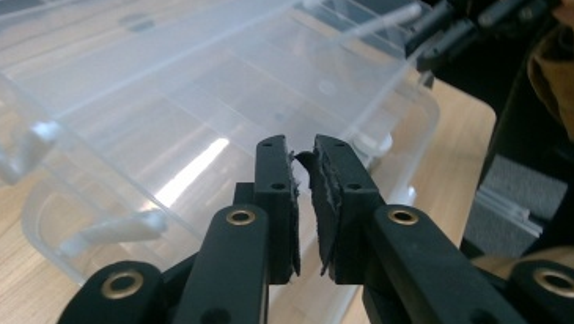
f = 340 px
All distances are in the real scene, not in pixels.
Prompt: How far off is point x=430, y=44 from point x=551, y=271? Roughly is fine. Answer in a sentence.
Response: It's about 22 centimeters.

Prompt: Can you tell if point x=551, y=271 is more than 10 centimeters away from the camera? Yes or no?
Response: No

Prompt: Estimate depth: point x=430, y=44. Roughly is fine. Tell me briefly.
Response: Depth: 25 centimeters.

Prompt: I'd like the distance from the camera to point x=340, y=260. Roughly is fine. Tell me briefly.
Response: About 9 centimeters from the camera.

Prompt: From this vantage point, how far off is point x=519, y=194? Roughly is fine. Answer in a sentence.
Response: I'd say 136 centimeters.

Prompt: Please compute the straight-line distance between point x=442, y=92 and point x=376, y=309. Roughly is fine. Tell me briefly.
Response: roughly 55 centimeters

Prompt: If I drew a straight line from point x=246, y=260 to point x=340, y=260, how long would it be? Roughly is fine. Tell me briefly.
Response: 3 centimeters or so.

